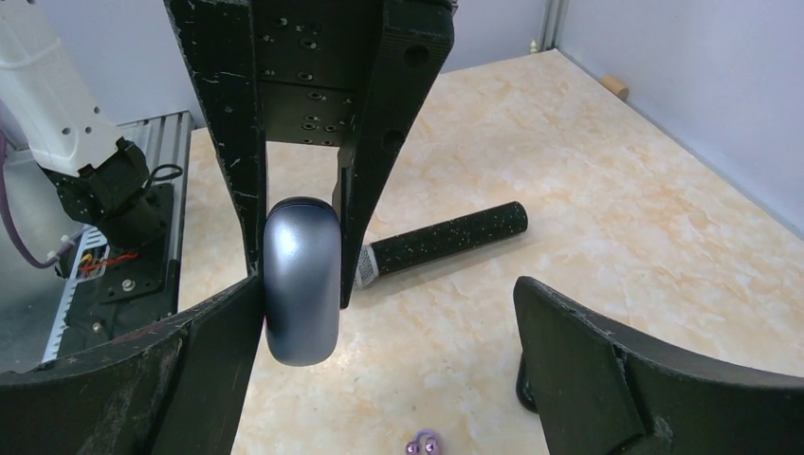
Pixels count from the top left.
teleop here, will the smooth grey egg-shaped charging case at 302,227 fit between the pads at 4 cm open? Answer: yes
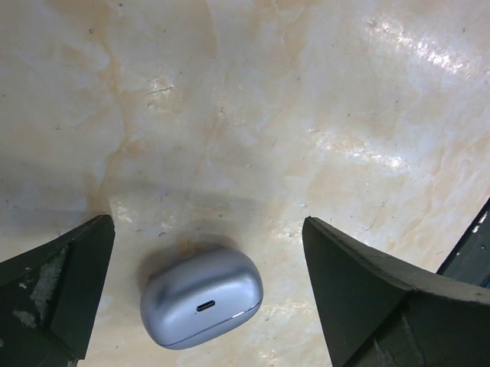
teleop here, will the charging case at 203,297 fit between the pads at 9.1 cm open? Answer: yes
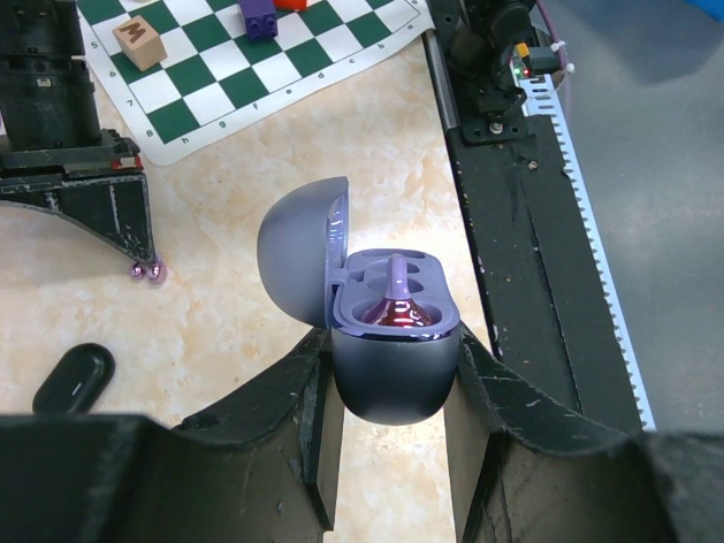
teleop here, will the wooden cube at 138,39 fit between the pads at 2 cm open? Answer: no
